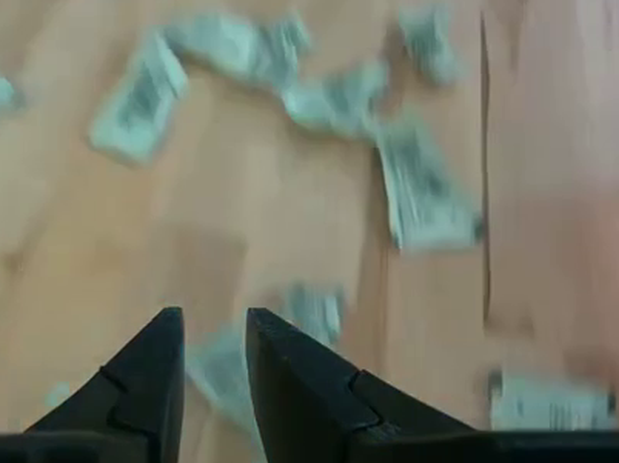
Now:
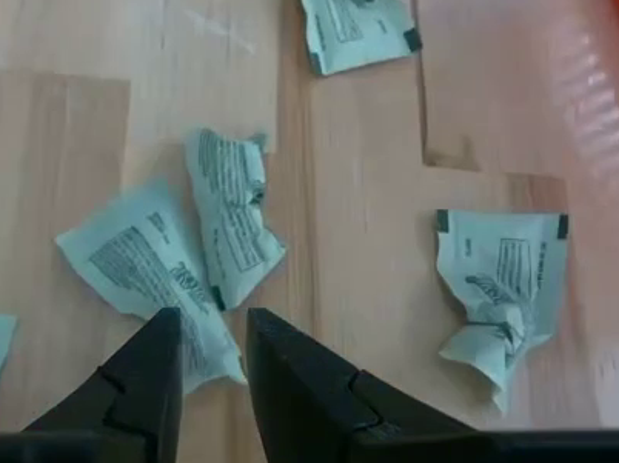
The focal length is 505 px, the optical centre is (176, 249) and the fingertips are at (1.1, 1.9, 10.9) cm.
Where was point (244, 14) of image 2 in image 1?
[339, 197]
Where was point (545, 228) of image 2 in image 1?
[596, 402]
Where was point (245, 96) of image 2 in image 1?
[334, 260]
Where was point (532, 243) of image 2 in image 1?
[582, 416]
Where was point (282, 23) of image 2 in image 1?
[369, 207]
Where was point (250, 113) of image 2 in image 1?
[336, 274]
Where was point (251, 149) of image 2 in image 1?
[331, 305]
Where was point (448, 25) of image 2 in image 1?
[515, 218]
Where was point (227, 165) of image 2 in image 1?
[311, 314]
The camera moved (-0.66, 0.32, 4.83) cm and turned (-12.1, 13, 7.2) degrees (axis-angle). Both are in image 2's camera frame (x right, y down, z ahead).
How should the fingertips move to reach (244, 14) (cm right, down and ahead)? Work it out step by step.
In image 1: (339, 197)
Lens distortion: small
Corrected for the turn = (339, 197) rotated by (12.1, -13, -7.2) degrees = (209, 77)
Shift in y = 77 − 14 = 63 px
Pixels from centre = 77 − 249 = -172 px
Depth = (focal length × move down − pixels from centre × move ahead) / shift = (505 × 0.32 − (-172) × 4.83) / 63 = (161.6 − (-830.76)) / 63 = 992.36 / 63 = 15.8 cm
Right of the camera = (x − centre x) × depth / focal length = (244 − 176) × 15.8 / 505 = 2.1 cm
Down from the camera = (y − centre y) × depth / focal length = (14 − 249) × 15.8 / 505 = -7.4 cm
Offset = (right, down, depth) − fingertips = (2.1, -7.4, 15.8) − (1.1, 1.9, 10.9) = (1.0, -9.3, 4.9) cm
Would closing now pinch that exact spot? no
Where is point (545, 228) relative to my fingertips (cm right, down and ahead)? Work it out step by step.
In image 1: (596, 402)
Lens distortion: small
Corrected for the turn = (596, 402) rotated by (12.1, -13, -7.2) degrees = (429, 240)
Shift in x = 429 − 545 = -116 px
Pixels from centre = 429 − 176 = 253 px
Depth = (focal length × move right − pixels from centre × move ahead) / shift = (505 × (-0.66) − 253 × 4.83) / (-116) = (-333.3 − 1221.99) / (-116) = -1555.29 / (-116) = 13.4 cm
Right of the camera = (x − centre x) × depth / focal length = (545 − 176) × 13.4 / 505 = 9.8 cm
Down from the camera = (y − centre y) × depth / focal length = (228 − 249) × 13.4 / 505 = -0.6 cm
Offset = (right, down, depth) − fingertips = (9.8, -0.6, 13.4) − (1.1, 1.9, 10.9) = (8.7, -2.5, 2.5) cm
Would closing now pinch that exact spot? no
